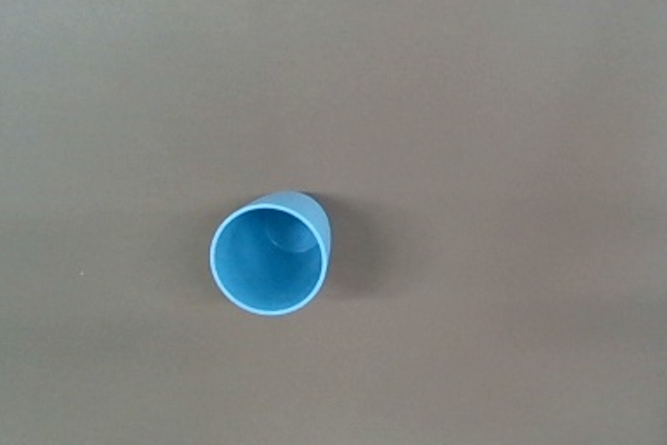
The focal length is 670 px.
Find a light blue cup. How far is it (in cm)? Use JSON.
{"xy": [270, 251], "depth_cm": 54.9}
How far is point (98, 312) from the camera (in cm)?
57.7
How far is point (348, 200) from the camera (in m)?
0.55
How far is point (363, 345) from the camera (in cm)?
58.3
